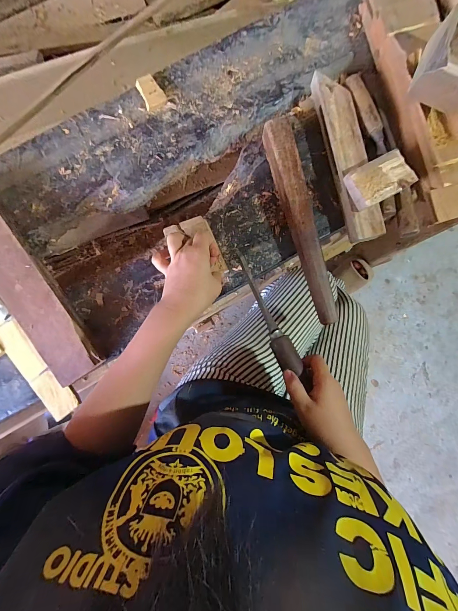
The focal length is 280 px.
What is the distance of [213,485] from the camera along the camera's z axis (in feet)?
0.662

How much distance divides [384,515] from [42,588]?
0.776 feet

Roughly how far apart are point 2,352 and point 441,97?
2.588 feet

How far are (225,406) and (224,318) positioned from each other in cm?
74.1

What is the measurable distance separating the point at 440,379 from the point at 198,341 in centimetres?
103.8

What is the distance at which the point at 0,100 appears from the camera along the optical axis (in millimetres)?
676

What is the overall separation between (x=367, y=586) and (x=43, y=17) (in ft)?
4.790

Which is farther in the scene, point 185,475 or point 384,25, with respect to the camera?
point 384,25

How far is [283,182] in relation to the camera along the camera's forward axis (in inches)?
17.15

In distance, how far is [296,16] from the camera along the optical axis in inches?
19.11

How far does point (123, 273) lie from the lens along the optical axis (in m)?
0.466

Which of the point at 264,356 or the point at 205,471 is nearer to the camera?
the point at 205,471

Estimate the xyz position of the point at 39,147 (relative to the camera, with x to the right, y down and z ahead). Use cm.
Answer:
(-32.3, -26.8, 47.0)

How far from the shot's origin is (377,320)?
1.190 meters

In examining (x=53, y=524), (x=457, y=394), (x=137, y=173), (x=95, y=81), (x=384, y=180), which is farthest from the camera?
(x=457, y=394)

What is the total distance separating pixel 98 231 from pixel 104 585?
36.31 inches

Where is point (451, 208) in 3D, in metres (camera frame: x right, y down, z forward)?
(0.370, -0.160, 0.458)

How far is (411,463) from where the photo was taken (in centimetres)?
117.4

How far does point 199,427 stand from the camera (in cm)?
25.2

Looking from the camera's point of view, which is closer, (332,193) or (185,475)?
(185,475)

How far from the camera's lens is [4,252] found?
0.427 meters

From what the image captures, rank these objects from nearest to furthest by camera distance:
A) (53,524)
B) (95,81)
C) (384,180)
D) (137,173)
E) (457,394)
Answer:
(53,524)
(384,180)
(137,173)
(95,81)
(457,394)

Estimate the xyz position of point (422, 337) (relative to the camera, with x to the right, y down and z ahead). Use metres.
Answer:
(0.830, 0.135, 1.182)
